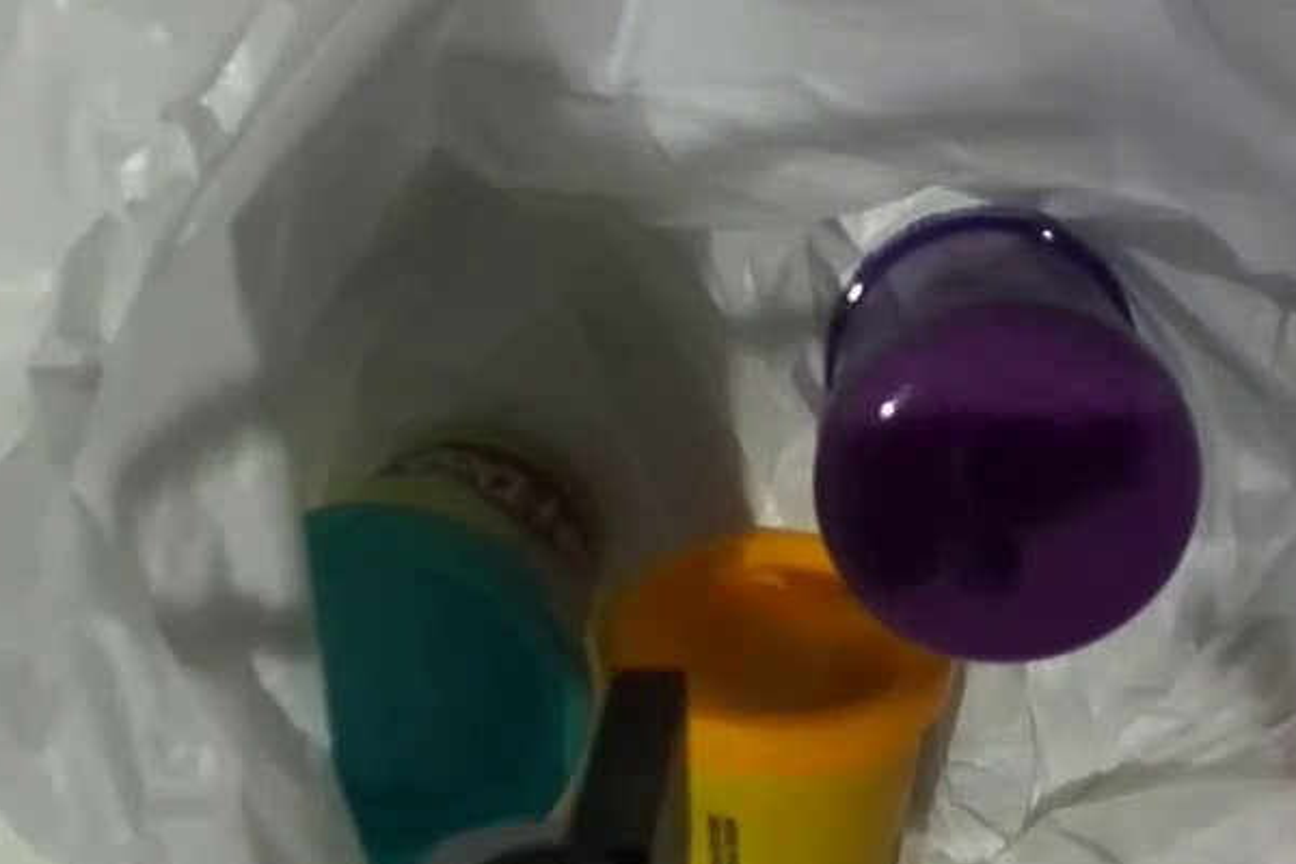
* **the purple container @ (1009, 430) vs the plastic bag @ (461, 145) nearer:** the purple container
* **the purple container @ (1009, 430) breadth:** 4.3 cm
